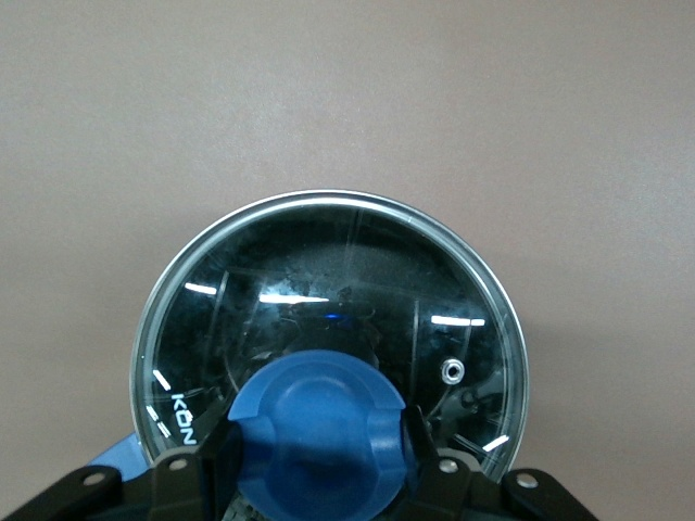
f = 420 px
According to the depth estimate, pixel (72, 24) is 24.8 cm from the camera.
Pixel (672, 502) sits 27.0 cm from the camera.
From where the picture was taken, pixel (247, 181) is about 25.6 cm away.
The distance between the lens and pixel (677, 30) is 24.2 cm.
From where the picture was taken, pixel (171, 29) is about 24.7 cm away.
